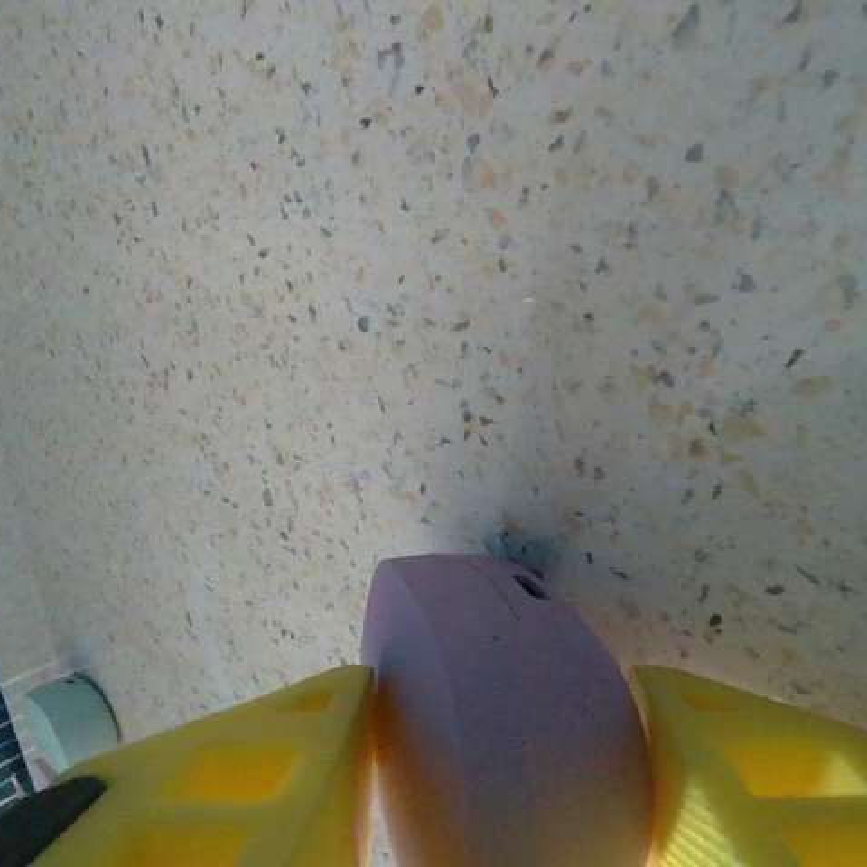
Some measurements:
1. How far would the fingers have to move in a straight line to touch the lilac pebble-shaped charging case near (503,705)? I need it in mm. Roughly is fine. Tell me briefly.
It measures 19 mm.
